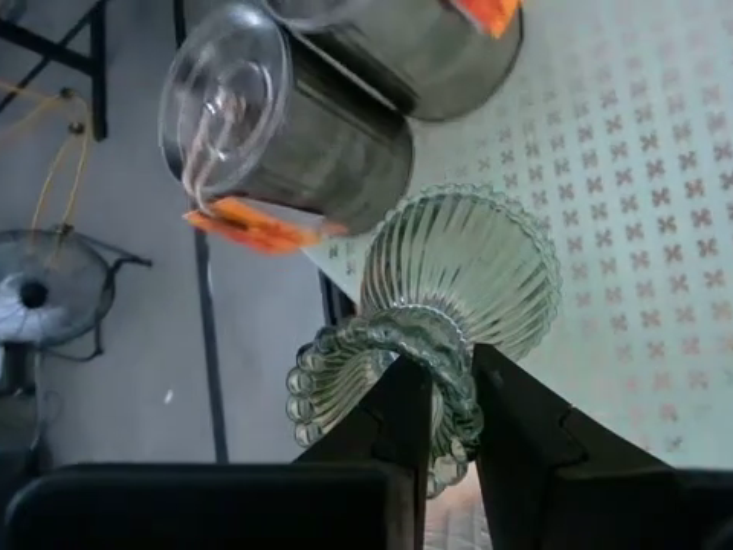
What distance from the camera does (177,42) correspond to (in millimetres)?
2217

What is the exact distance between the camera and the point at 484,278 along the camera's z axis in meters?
0.13

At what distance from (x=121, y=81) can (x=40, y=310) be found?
45.76 inches

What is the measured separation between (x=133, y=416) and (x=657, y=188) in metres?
2.28

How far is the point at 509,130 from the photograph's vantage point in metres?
0.22

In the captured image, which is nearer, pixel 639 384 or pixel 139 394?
pixel 639 384

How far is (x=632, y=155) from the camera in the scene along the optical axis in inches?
7.34

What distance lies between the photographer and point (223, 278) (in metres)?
1.85

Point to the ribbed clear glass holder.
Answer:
[432, 313]

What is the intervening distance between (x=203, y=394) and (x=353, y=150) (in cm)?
180.4

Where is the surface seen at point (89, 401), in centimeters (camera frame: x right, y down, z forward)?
(-125.0, 57.2, 230.7)

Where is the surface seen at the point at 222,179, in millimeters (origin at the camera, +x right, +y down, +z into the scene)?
(-54, -36, 191)

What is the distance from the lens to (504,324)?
13.1cm

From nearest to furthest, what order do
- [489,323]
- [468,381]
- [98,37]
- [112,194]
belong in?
[468,381]
[489,323]
[112,194]
[98,37]

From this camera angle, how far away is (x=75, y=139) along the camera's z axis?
2662mm

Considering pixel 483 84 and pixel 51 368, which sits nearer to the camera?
pixel 483 84

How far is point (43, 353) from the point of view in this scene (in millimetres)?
2607

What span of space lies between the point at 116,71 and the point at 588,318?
9.347 feet
